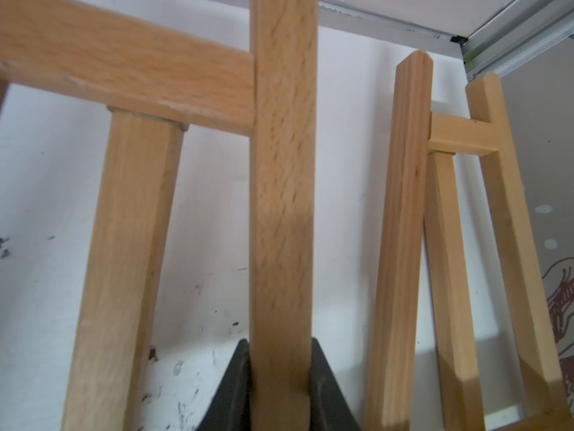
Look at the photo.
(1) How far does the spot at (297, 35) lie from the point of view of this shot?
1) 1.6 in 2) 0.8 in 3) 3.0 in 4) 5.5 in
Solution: 3
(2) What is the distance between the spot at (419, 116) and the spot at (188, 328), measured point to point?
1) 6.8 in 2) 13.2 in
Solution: 1
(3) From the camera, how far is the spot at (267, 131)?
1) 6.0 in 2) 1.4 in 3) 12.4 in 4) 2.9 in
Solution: 4
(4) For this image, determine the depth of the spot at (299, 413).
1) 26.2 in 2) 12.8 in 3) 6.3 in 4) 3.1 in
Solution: 4
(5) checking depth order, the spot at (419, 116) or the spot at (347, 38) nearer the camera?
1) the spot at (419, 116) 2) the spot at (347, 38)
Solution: 1
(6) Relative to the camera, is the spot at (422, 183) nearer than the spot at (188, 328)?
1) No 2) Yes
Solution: 1
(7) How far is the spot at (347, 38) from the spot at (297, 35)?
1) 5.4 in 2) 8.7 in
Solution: 1
